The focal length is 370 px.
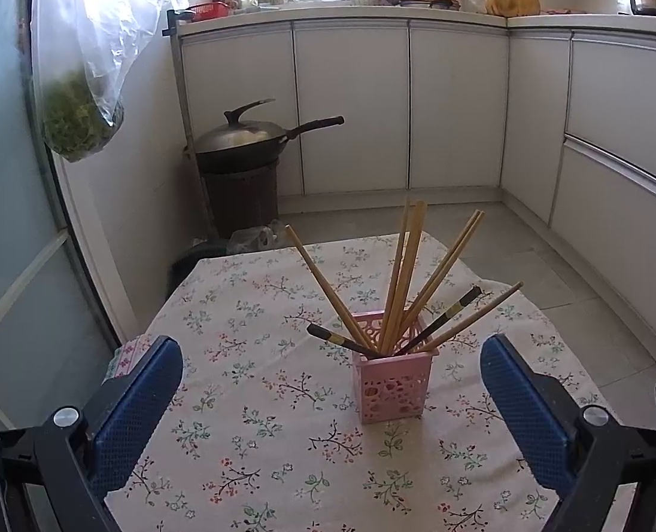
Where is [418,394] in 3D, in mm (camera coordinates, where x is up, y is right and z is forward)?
(-133, 91, 354)

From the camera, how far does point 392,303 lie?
1.214 ft

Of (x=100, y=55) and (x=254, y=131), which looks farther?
(x=254, y=131)

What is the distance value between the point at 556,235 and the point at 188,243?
1239 mm

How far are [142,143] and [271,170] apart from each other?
1.328ft

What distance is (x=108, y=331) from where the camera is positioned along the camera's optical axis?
49.2 centimetres

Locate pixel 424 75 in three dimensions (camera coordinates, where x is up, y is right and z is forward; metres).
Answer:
(0.668, 0.342, 1.146)

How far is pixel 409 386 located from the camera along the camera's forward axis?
34.5cm

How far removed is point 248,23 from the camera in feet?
3.328

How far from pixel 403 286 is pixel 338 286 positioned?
0.215 meters

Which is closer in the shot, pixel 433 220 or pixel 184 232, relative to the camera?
pixel 184 232

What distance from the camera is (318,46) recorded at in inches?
42.56

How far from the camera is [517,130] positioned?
1175 mm

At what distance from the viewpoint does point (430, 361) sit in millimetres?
327

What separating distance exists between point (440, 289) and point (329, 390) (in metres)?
0.240

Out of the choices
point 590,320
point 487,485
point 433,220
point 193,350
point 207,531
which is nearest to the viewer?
point 207,531

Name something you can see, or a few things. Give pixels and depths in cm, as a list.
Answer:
- lidded wok [244, 137]: 97.9 cm
- floral tablecloth [274, 475]: 32.1 cm
- pink perforated utensil holder [394, 382]: 33.8 cm

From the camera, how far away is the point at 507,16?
38.88 inches
